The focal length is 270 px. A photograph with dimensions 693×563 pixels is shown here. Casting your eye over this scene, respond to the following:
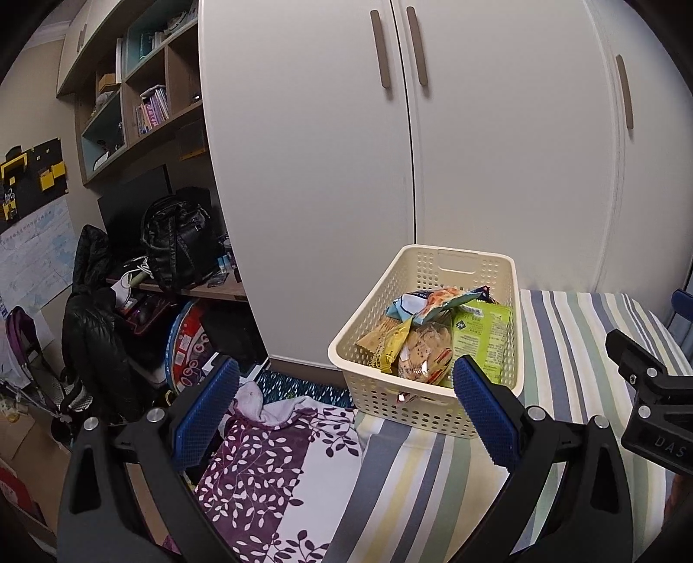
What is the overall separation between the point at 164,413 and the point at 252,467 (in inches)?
27.60

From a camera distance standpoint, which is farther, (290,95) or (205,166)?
(205,166)

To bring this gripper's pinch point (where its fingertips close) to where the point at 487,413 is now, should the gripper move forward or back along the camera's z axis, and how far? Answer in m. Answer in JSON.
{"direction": "back", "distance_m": 0.056}

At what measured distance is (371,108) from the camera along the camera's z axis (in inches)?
15.32

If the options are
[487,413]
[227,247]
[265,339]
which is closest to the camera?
[487,413]

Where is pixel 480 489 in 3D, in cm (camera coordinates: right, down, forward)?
(12.0, 17.9, 15.8)

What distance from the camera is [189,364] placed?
33.32 inches

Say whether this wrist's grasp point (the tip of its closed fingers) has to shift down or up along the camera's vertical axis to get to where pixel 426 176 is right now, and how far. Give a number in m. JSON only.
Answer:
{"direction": "up", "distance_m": 0.225}

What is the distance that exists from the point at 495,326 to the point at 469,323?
33mm

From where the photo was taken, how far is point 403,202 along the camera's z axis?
1.522 feet

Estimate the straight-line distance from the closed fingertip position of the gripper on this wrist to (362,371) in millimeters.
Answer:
114

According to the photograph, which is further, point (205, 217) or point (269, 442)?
point (205, 217)

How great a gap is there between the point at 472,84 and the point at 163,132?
111.7 centimetres

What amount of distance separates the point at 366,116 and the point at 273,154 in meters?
0.201

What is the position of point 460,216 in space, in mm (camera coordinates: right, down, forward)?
(213, -123, 442)

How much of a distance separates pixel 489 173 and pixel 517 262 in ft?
0.596

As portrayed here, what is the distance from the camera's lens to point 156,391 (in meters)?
0.829

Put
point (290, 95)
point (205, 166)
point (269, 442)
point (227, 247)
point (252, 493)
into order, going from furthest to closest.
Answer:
point (205, 166) → point (227, 247) → point (269, 442) → point (252, 493) → point (290, 95)

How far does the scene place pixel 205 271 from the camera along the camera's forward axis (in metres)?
0.826

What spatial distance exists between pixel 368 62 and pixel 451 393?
19.57 inches

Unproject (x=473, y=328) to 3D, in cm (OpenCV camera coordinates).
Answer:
(14.4, 4.9, 26.9)

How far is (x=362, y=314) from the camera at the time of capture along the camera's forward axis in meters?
0.316

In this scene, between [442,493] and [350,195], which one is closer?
[442,493]

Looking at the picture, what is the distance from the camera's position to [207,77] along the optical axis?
411 millimetres

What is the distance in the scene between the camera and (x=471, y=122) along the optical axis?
35.0 cm

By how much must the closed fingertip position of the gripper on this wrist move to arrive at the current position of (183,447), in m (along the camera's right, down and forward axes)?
(-0.046, 0.012, -0.074)

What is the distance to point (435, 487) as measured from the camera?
171 mm
